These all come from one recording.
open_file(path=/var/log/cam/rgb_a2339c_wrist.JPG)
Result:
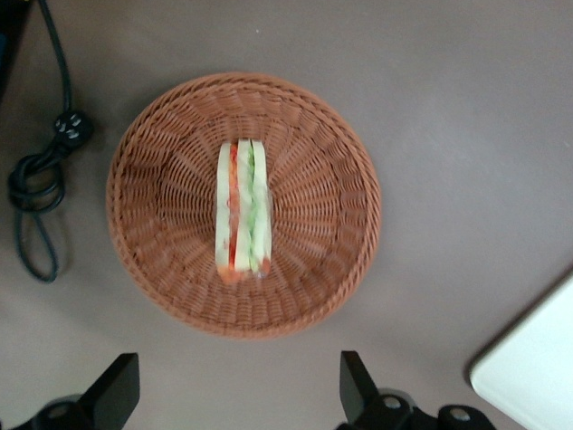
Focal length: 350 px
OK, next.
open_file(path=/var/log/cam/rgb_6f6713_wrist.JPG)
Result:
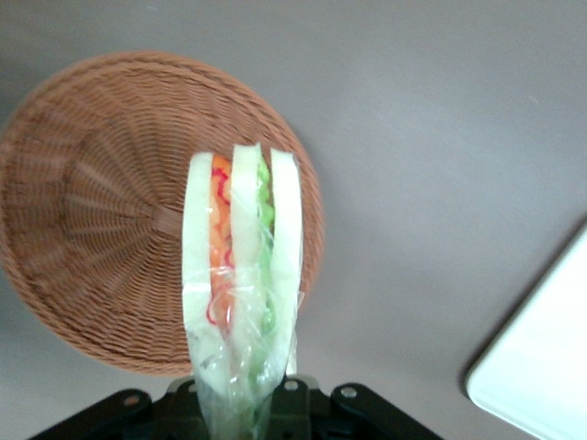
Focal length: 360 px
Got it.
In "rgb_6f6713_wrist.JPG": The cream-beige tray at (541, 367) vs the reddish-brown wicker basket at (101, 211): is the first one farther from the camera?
yes
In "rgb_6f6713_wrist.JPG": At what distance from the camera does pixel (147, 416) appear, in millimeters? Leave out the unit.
105
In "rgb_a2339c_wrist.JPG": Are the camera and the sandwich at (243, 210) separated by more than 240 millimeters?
yes
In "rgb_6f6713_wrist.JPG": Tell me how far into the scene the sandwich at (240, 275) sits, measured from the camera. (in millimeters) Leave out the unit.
115
